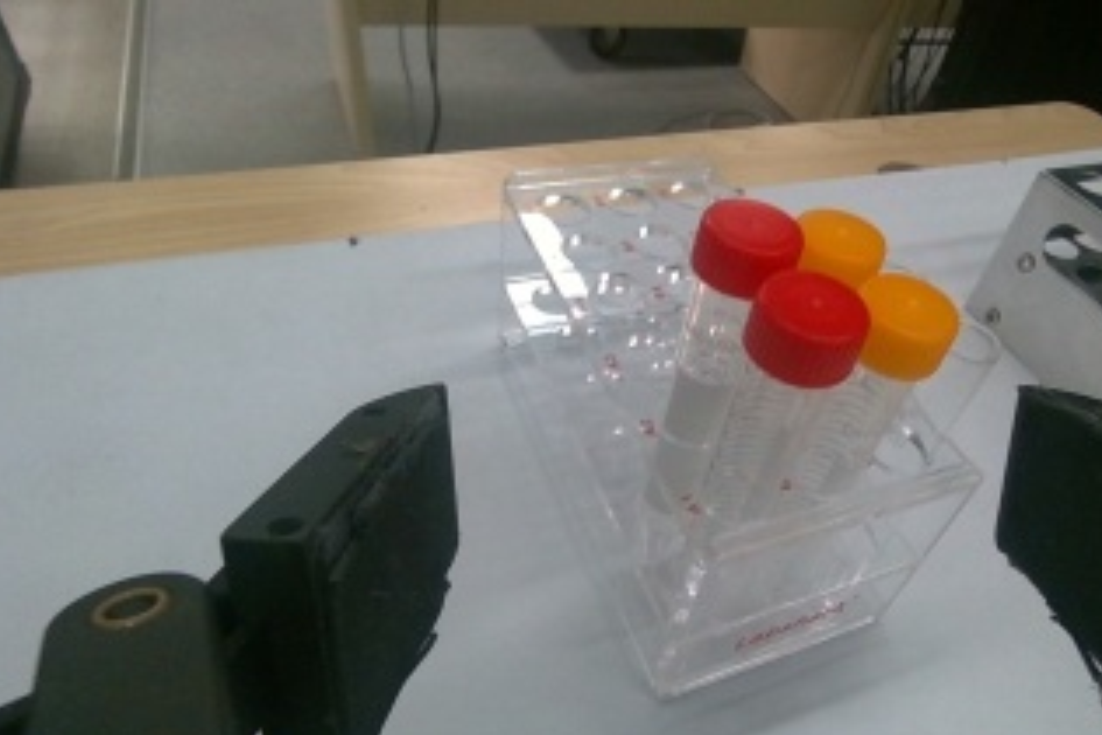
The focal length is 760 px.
To push the red caps at (806, 330) off the farther of the photo's left and right edges, which side of it do I poke, right or left? Answer: Right
Turning the camera which way, left or right, would succeed in moving the orange caps at (907, 323) toward the centre of the frame? Answer: Right
Is the rack at (802, 621) closer to the image's right edge than to its left edge? Answer: Yes
Which side edge, left or right, could the orange caps at (907, 323) reach with the shorter sideways trip? Answer: Right
